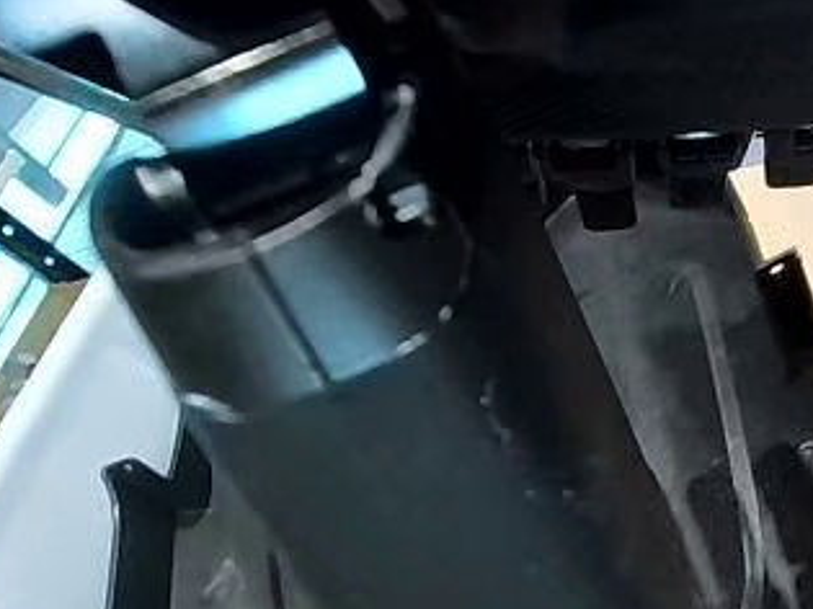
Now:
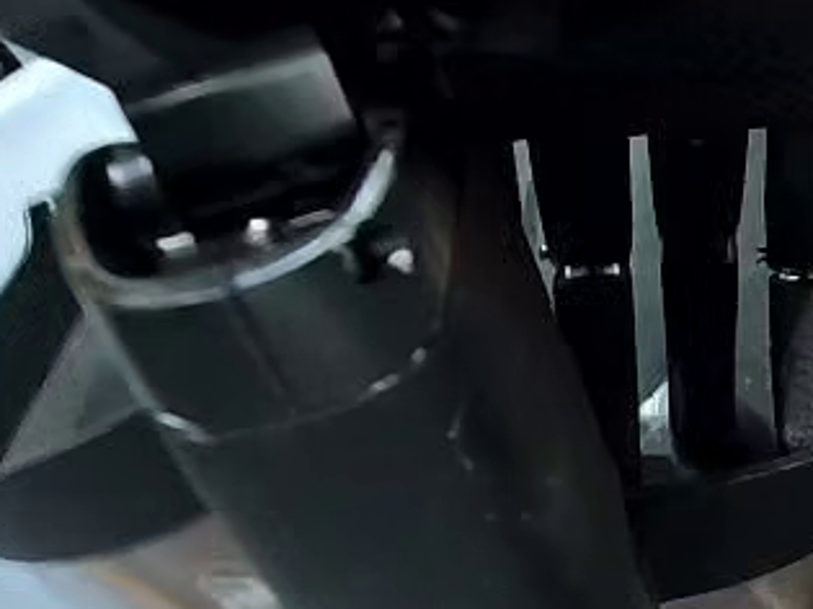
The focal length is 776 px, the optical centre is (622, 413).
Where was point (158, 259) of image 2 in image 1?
on the gripper
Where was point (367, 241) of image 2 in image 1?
on the gripper
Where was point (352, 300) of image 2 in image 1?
on the gripper
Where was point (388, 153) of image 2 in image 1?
on the gripper
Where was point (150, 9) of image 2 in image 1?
on the gripper
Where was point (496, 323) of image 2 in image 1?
on the gripper
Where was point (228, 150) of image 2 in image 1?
on the gripper
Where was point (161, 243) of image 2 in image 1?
on the gripper
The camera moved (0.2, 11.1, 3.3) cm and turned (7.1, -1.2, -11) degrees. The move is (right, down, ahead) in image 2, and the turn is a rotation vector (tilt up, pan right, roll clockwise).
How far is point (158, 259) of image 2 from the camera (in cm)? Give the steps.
Same point in image 1: it moves with the camera, so can't triangulate
Estimated depth ≈ 6.0 cm
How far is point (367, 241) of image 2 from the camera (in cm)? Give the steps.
Same point in image 1: it moves with the camera, so can't triangulate
Estimated depth ≈ 5.8 cm
